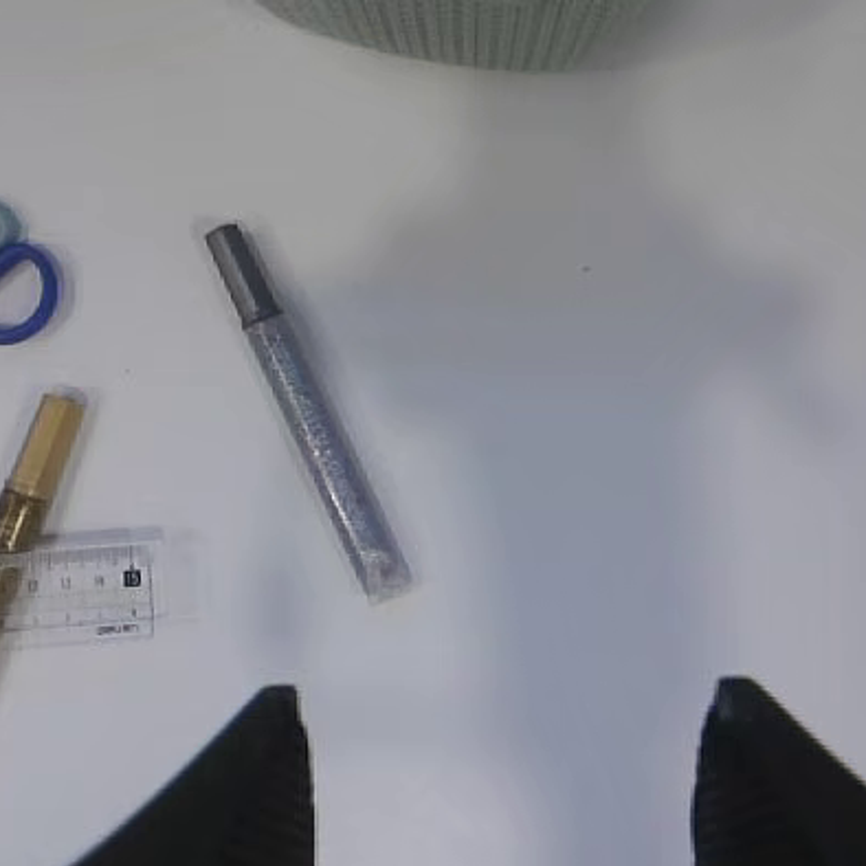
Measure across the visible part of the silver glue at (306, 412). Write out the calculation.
Real span ≈ 12.9 cm
Endpoints: (219, 229), (394, 594)
Span in pixels = sqrt((394 - 219)^2 + (594 - 229)^2) = 405 px
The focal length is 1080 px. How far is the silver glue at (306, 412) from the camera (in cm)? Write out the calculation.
Distance from the camera = focal length * real span / span in pixels = 1080 * 12.9 / 405 = 34.4 cm
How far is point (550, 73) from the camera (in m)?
0.360
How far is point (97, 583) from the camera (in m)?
0.335
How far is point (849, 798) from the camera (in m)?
0.091
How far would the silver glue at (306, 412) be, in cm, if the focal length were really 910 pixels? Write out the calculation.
Distance from the camera = focal length * real span / span in pixels = 910 * 12.9 / 405 = 29.0 cm
